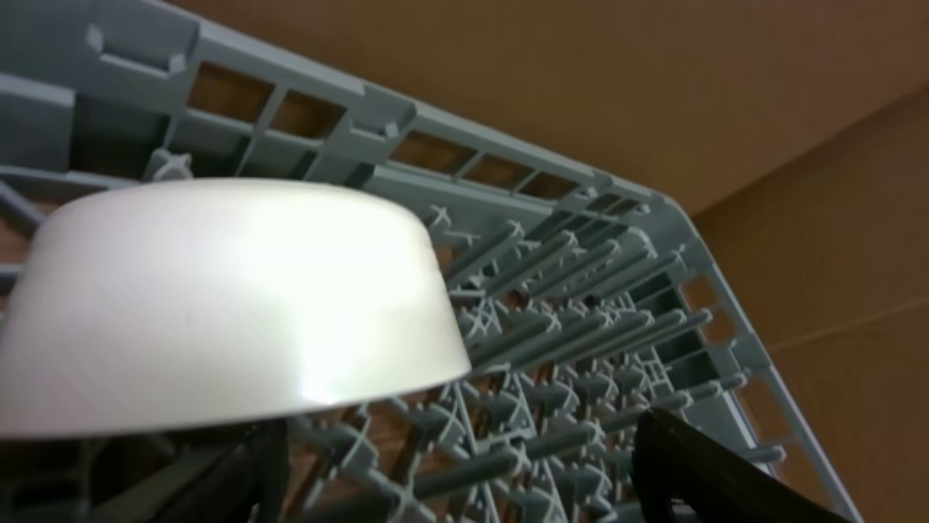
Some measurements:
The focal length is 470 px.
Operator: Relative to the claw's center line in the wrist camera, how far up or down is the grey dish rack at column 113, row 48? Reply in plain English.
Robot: You need 2.8 in up.
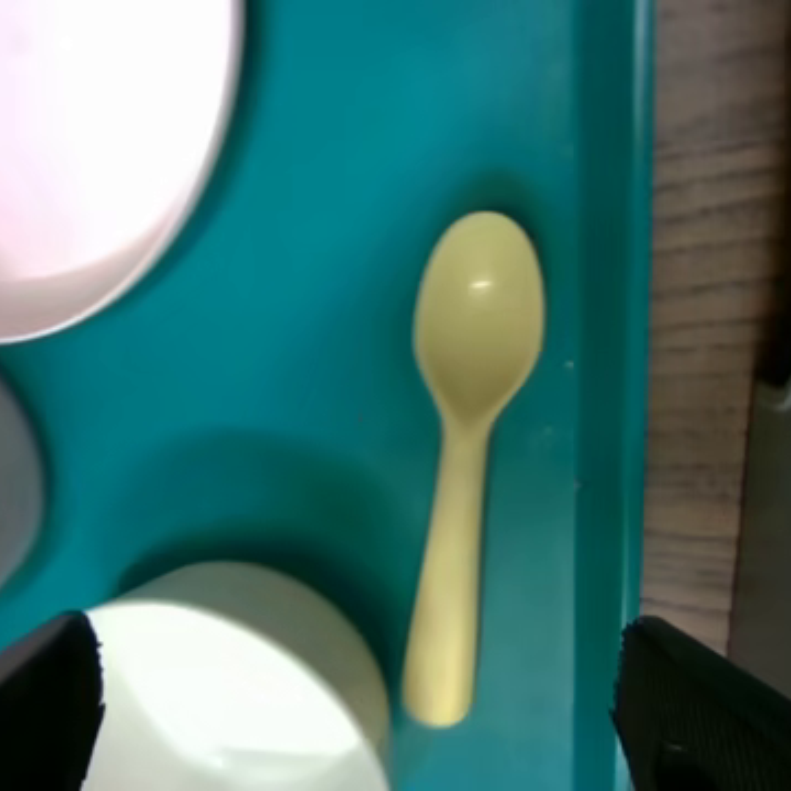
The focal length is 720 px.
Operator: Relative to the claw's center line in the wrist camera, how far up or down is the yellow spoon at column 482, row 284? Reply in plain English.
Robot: You need 0.8 in up.
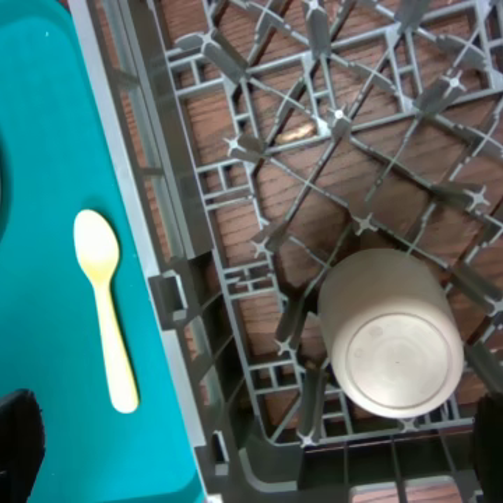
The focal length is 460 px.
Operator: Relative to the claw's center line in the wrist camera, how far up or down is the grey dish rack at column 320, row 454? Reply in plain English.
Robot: You need 7.3 in down.
